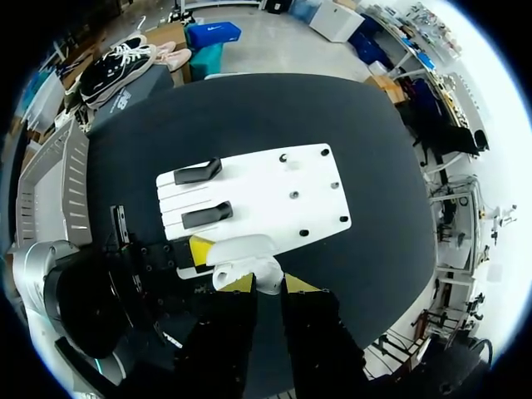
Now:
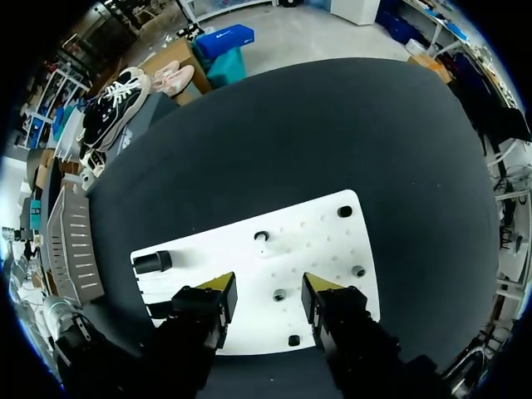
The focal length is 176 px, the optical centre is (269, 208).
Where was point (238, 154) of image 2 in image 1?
[265, 115]
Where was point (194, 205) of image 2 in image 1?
[233, 139]
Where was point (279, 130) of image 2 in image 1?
[288, 108]
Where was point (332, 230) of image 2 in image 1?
[319, 162]
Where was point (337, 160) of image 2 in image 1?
[319, 130]
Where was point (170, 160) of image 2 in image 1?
[211, 109]
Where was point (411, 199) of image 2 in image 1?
[358, 157]
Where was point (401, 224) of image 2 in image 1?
[353, 168]
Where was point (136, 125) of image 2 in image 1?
[136, 88]
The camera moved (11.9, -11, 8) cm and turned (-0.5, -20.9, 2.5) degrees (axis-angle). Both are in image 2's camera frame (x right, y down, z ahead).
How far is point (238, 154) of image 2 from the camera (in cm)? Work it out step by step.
Same point in image 1: (265, 115)
Lens distortion: too large to triangulate
Estimated depth ≈ 18.5 cm
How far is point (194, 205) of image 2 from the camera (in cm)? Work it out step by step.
Same point in image 1: (233, 139)
Lens distortion: small
Without the rotation = (233, 139) rotated by (0.5, 20.9, -2.5) degrees = (295, 138)
Shift in x = 295 - 194 = 101 px
Pixels from centre = 295 - 269 = 26 px
Depth = (focal length * move right - pixels from centre * move ahead) / shift = (176 * 11.9 - 26 * 8) / 101 = (2094.4 - 208) / 101 = 1886.4 / 101 = 18.7 cm
